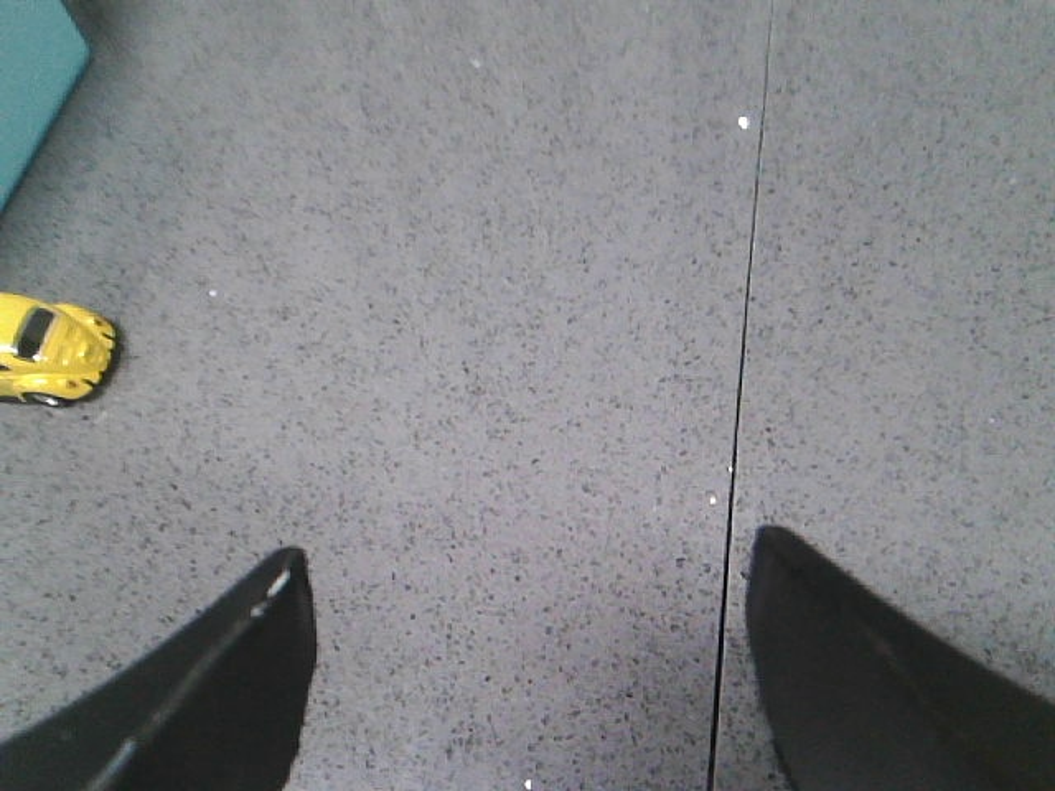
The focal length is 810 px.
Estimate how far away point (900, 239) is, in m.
0.363
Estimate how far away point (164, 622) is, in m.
0.327
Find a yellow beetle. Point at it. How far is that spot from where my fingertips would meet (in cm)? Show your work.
Where the fingertips would meet: at (543, 599), depth: about 11.7 cm
Yellow beetle: at (56, 346), depth: about 36.8 cm
Ahead = object depth - fingertip depth = 36.8 - 11.7 = 25.1 cm
Right of the fingertips: about -21.2 cm
Down from the fingertips: about -4.5 cm
Straight-line distance = sqrt(ahead^2 + right^2 + down^2) = sqrt(25.1^2 + (-21.2)^2 + (-4.5)^2) = 33.2 cm
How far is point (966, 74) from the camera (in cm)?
40.1
